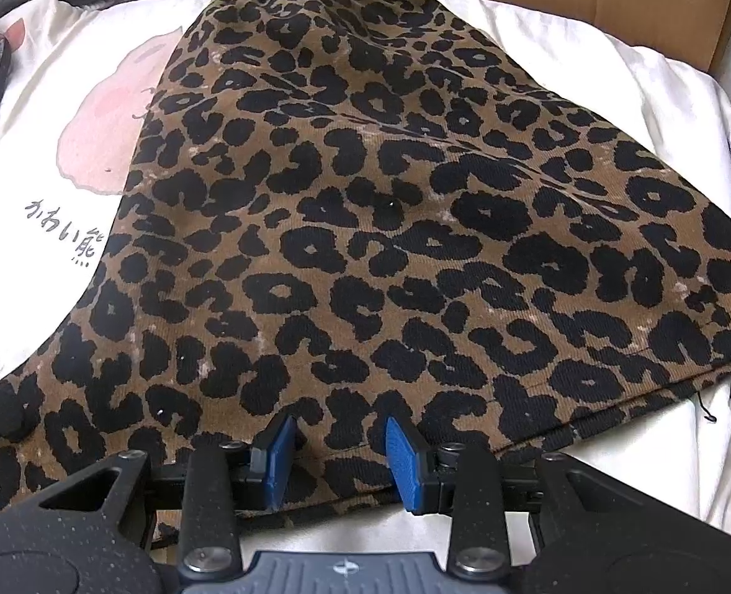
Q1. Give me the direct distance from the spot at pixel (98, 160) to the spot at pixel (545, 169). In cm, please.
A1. approx. 30.3 cm

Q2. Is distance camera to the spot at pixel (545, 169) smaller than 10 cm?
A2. nope

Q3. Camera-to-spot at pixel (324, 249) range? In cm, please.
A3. approx. 19.5 cm

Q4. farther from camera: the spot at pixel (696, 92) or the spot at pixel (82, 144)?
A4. the spot at pixel (82, 144)

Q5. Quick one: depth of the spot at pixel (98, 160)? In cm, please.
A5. approx. 29.3 cm

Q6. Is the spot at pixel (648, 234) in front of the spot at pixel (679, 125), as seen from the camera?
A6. yep

